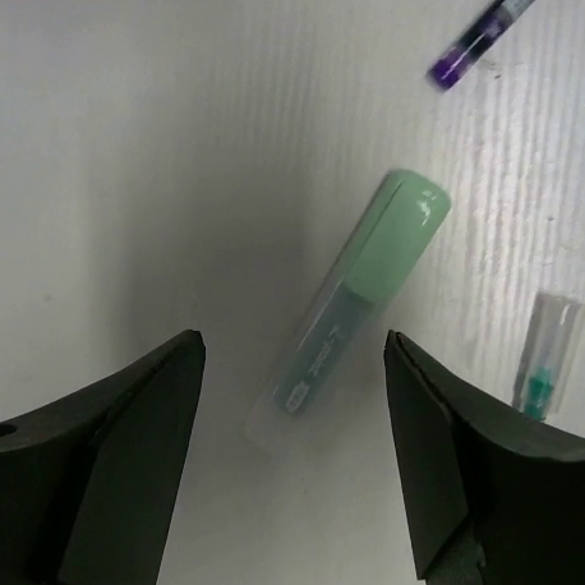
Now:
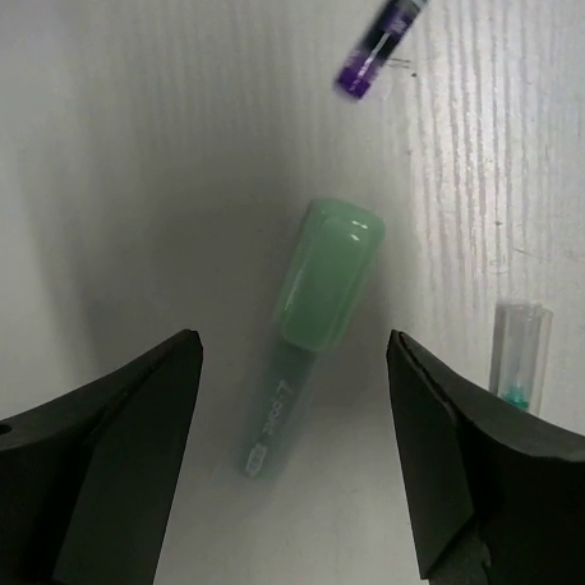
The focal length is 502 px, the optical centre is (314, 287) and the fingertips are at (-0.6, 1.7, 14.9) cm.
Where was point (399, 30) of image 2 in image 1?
[492, 34]
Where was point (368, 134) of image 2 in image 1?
[448, 122]
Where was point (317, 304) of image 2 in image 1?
[384, 257]
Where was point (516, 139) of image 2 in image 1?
[578, 146]
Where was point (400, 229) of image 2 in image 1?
[462, 209]
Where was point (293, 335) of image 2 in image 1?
[355, 282]
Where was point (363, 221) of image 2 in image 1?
[433, 193]
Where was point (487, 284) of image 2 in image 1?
[532, 272]
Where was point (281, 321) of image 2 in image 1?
[347, 269]
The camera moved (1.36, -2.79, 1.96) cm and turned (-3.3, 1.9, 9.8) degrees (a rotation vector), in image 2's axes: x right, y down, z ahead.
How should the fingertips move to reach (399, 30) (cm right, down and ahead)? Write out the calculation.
Same point in image 1: (492, 34)
Lens distortion: small
With the camera's turn undone = (492, 34) rotated by (3.3, -1.9, -9.8) degrees = (430, -27)
Shift in y = -27 - 30 = -57 px
Pixels from centre = -27 - 287 = -314 px
Depth = (focal length * move down - pixels from centre * move ahead) / shift = (502 * (-2.79) - (-314) * 1.96) / (-57) = (-1400.58 - (-615.44)) / (-57) = -785.14 / (-57) = 13.8 cm
Right of the camera = (x - centre x) * depth / focal length = (399 - 314) * 13.8 / 502 = 2.3 cm
Down from the camera = (y - centre y) * depth / focal length = (30 - 287) * 13.8 / 502 = -7.1 cm
Offset = (right, down, depth) - fingertips = (2.3, -7.1, 13.8) - (-0.6, 1.7, 14.9) = (2.9, -8.8, -1.1) cm
Between the fingers? no
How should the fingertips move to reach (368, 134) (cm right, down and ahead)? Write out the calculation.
Same point in image 1: (448, 122)
Lens distortion: small
With the camera's turn undone = (448, 122) rotated by (3.3, -1.9, -9.8) degrees = (400, 71)
Shift in y = 71 - 134 = -63 px
Pixels from centre = 71 - 287 = -216 px
Depth = (focal length * move down - pixels from centre * move ahead) / shift = (502 * (-2.79) - (-216) * 1.96) / (-63) = (-1400.58 - (-423.36)) / (-63) = -977.22 / (-63) = 15.5 cm
Right of the camera = (x - centre x) * depth / focal length = (368 - 314) * 15.5 / 502 = 1.7 cm
Down from the camera = (y - centre y) * depth / focal length = (134 - 287) * 15.5 / 502 = -4.7 cm
Offset = (right, down, depth) - fingertips = (1.7, -4.7, 15.5) - (-0.6, 1.7, 14.9) = (2.3, -6.4, 0.6) cm
Between the fingers? no
